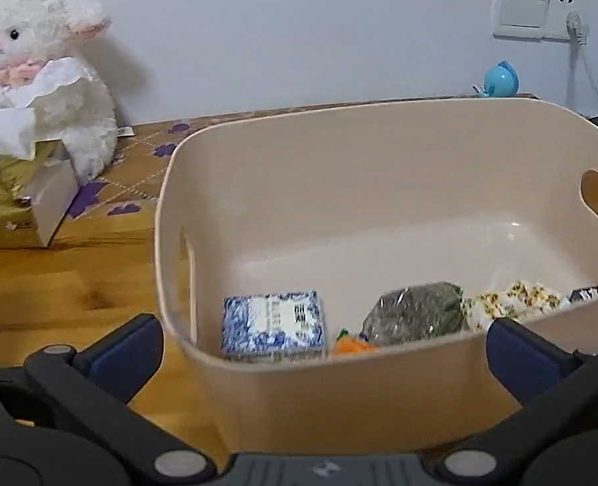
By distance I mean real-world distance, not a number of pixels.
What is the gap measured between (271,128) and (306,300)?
0.115 m

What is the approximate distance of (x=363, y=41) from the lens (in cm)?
58.0

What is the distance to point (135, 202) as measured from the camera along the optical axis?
45.9cm

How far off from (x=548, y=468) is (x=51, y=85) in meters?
0.488

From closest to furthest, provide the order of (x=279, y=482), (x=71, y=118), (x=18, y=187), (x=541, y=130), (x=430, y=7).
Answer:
1. (x=279, y=482)
2. (x=541, y=130)
3. (x=18, y=187)
4. (x=71, y=118)
5. (x=430, y=7)

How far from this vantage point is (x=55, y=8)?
1.357ft

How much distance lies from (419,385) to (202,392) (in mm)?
86

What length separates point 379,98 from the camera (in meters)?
0.635

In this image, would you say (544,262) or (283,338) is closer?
(283,338)

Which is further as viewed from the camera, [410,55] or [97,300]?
[410,55]

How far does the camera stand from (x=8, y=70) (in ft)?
1.368

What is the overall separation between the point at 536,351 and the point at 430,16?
0.573 meters

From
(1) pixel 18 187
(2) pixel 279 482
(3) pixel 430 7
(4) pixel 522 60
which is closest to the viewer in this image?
(2) pixel 279 482

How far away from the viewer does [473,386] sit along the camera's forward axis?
0.638ft

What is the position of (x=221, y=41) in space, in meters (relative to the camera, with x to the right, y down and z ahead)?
(-0.095, -0.239, 0.553)

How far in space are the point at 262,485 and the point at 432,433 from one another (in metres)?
0.185

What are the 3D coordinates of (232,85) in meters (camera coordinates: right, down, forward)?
(-0.084, -0.195, 0.590)

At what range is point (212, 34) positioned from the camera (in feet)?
1.789

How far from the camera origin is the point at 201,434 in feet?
0.888

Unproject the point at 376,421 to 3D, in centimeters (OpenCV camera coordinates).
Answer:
(3.2, 7.6, 20.0)

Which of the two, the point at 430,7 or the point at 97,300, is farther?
the point at 430,7

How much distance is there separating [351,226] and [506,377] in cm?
26.6

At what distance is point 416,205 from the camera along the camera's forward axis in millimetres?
380
